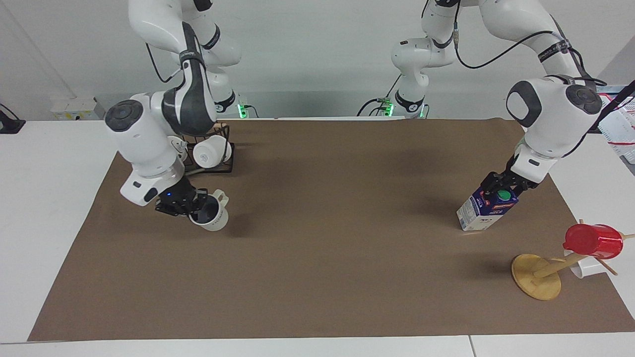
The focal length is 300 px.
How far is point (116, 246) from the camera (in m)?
0.91
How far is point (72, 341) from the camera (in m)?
0.76
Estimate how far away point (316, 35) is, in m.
1.61
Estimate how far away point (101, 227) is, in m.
0.94
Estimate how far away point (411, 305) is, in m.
0.83
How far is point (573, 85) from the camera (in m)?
0.60
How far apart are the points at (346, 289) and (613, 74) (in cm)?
241.9
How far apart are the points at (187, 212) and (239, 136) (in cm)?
47.5
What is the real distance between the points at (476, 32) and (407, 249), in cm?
134.8
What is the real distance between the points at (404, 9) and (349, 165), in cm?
94.4
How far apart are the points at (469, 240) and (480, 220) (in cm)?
8.0
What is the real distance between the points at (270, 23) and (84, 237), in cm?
124.3
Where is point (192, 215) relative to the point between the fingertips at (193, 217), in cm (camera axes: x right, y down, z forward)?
0.7, -1.0, -2.8
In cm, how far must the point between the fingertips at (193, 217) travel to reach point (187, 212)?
3.9
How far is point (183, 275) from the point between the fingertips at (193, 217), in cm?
18.2
